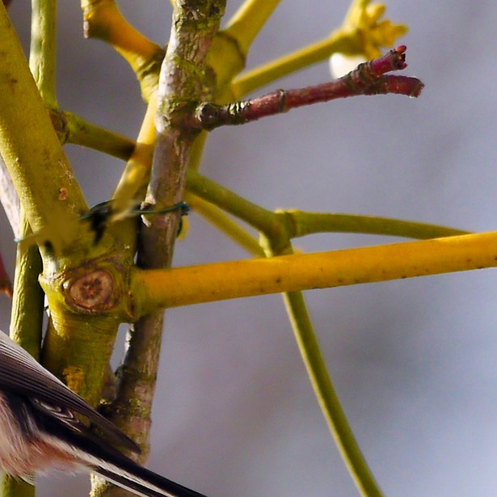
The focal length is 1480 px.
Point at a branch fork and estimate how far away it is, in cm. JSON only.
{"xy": [314, 94], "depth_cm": 27.4}
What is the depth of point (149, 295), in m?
0.280
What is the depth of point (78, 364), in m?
0.294
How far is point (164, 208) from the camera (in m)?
0.286
